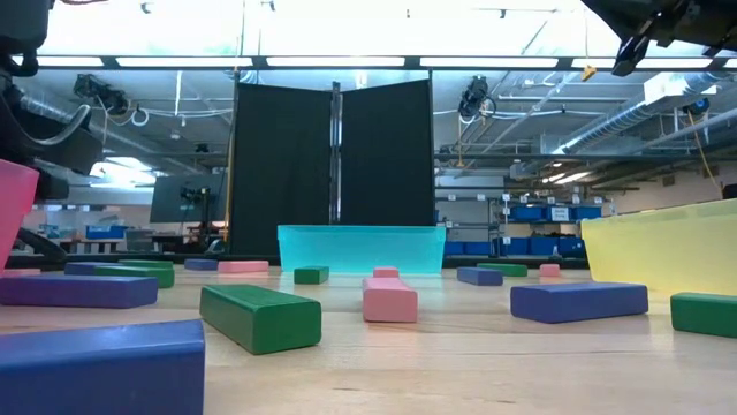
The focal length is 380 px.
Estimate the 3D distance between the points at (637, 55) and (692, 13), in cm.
8.4
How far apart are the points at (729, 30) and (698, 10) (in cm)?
3.4
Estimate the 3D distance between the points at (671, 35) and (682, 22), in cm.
1.9
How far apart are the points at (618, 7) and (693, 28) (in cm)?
6.7
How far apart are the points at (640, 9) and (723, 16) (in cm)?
6.6
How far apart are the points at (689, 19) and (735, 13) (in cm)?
3.4
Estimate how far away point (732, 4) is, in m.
0.331
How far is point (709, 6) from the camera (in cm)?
33.6
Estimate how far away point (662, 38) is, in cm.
37.4
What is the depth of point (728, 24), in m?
0.338
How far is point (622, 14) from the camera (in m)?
0.382
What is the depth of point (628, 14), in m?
0.381
